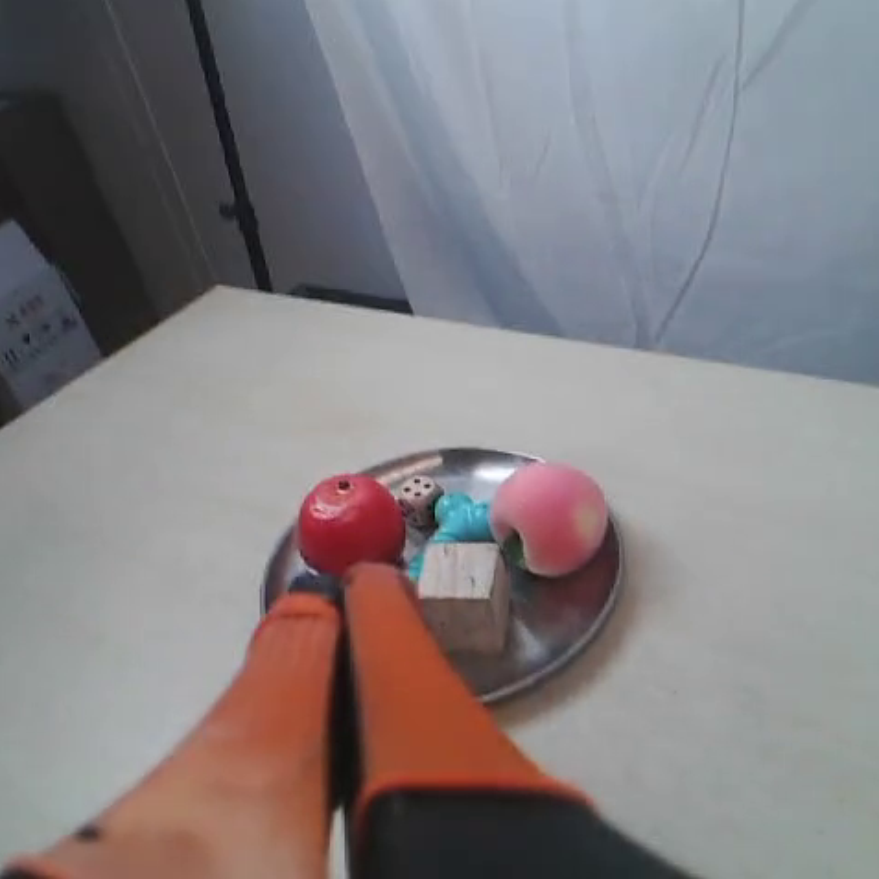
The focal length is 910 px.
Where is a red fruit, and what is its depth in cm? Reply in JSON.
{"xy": [351, 522], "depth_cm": 65.1}
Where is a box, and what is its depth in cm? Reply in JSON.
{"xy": [21, 317], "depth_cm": 182.3}
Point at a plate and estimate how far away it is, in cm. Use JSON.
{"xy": [572, 623], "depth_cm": 59.2}
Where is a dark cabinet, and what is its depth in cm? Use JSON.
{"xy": [39, 199], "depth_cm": 192.7}
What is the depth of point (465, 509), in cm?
67.3
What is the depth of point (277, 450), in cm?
87.3
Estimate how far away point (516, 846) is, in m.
0.062
